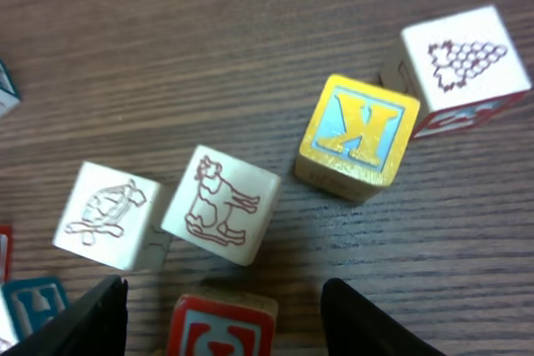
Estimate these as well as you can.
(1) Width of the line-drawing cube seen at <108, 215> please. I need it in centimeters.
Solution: 3.7
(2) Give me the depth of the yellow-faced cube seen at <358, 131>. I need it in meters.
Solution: 0.098
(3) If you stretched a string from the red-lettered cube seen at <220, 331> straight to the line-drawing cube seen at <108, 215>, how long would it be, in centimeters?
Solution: 5.1
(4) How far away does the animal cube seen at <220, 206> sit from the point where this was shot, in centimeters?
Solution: 10.0
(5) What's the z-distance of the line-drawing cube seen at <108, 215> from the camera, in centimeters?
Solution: 10.5
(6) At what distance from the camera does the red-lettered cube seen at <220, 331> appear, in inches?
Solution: 3.6
